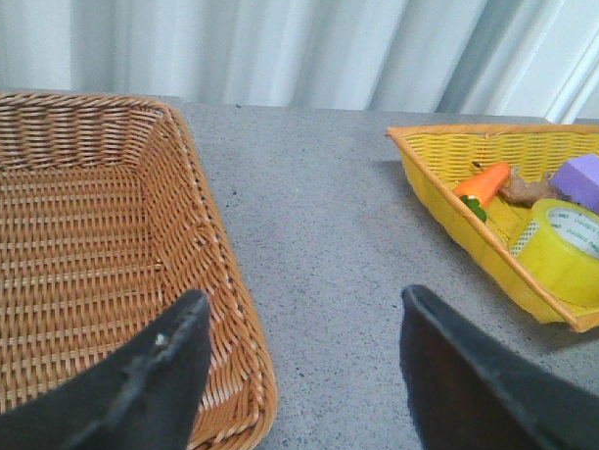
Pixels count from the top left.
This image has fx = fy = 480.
A string stretched from the point at (30,249) to the point at (16,310) would measure 5.5 cm.
From the lens, the point at (402,342) is about 11.3 cm away.
Relative to the camera, the point at (30,249) sits at a depth of 35.7 cm.
The straight-line distance between the point at (367,394) and the point at (256,359) is 11.7 cm.
